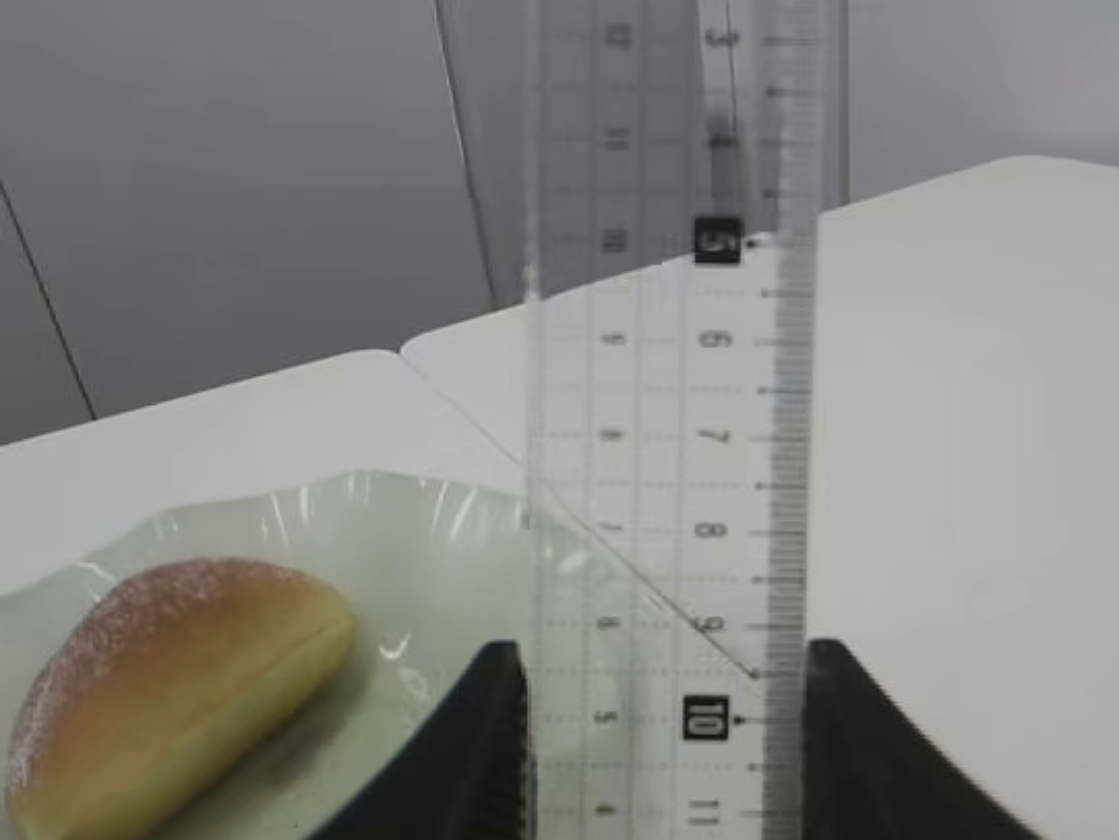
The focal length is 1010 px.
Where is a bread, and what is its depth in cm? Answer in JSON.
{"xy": [164, 692], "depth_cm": 29.4}
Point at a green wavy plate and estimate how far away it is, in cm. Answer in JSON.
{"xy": [414, 538], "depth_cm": 38.2}
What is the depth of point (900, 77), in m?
1.045
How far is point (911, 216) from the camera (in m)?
0.824
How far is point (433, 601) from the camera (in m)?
0.375
